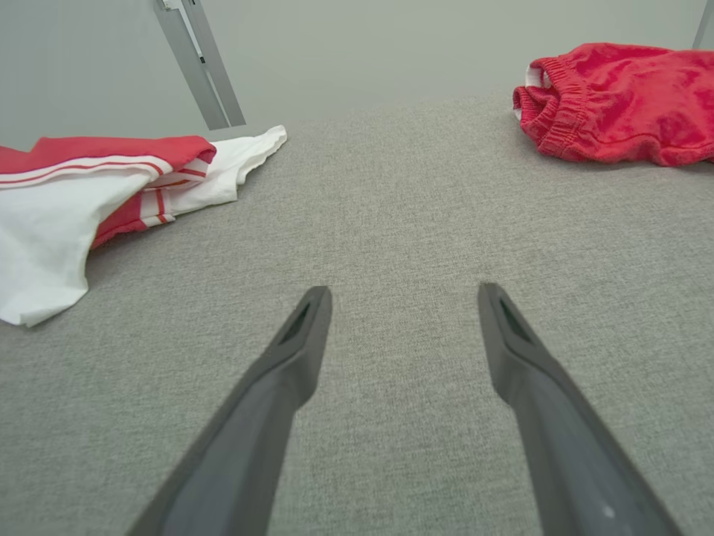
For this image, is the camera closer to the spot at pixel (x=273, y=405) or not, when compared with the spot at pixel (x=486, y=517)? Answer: yep
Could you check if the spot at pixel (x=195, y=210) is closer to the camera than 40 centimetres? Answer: yep
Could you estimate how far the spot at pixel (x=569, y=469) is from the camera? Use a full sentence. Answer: The picture puts the spot at pixel (x=569, y=469) at a depth of 5.9 centimetres.
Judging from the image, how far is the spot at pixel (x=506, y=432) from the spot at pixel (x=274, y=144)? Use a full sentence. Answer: The 3D distance between the spot at pixel (x=506, y=432) and the spot at pixel (x=274, y=144) comes to 29.3 centimetres.
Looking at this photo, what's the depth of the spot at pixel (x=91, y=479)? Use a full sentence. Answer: The camera sees the spot at pixel (x=91, y=479) at a depth of 16.2 centimetres.
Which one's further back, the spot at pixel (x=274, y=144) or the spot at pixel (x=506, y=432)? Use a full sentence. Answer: Of the spot at pixel (x=274, y=144) and the spot at pixel (x=506, y=432), the more remote from the camera is the spot at pixel (x=274, y=144).
